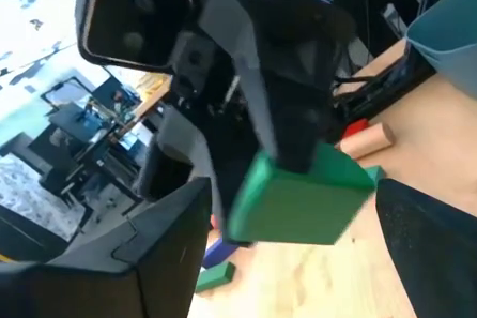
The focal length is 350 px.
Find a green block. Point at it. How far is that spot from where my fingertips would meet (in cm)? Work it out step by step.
Where the fingertips would meet: pixel (300, 194), depth: about 11.0 cm
Green block: pixel (297, 198), depth: about 10.1 cm
Ahead = object depth - fingertip depth = 10.1 - 11.0 = -0.9 cm
Right of the fingertips: about -0.1 cm
Down from the fingertips: about 0.0 cm
Straight-line distance = sqrt(ahead^2 + right^2 + down^2) = sqrt((-0.9)^2 + (-0.1)^2 + 0.0^2) = 0.9 cm
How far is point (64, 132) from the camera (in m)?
3.623
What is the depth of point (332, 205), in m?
0.105
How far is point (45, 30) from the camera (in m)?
4.211
